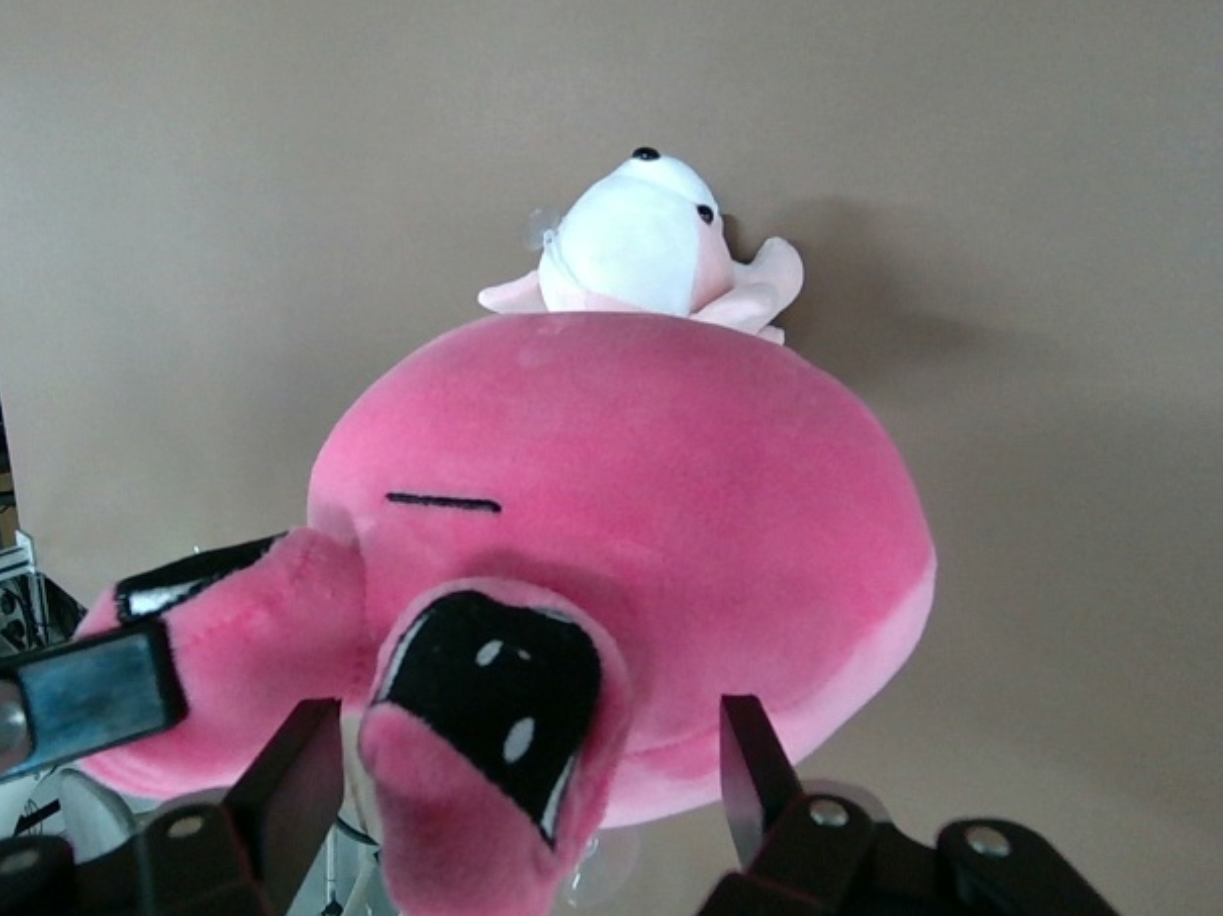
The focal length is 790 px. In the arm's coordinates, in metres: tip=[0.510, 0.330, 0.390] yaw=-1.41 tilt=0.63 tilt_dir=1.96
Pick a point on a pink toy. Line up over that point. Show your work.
Pink toy: at (591, 524)
Where the gripper would land: (529, 720)
Offset right in the picture: about 0.004 m
Offset up in the picture: about 0.040 m
Picture right, in the arm's axes = (cos(yaw), sin(yaw)) = (cos(-1.41), sin(-1.41)) = (0.160, -0.987)
Picture up, in the arm's axes = (-sin(yaw), cos(yaw)) = (0.987, 0.160)
Move = offset right * picture right + offset up * picture up = 0.004 * (0.160, -0.987) + 0.040 * (0.987, 0.160) = (0.040, 0.002) m
Goal = tip + move = (0.510, 0.330) + (0.040, 0.002) = (0.550, 0.332) m
Length of the move = sqrt(0.040^2 + 0.002^2) = 0.040 m
Lined up already (within 0.02 m)? 0.040 >= 0.02, so no
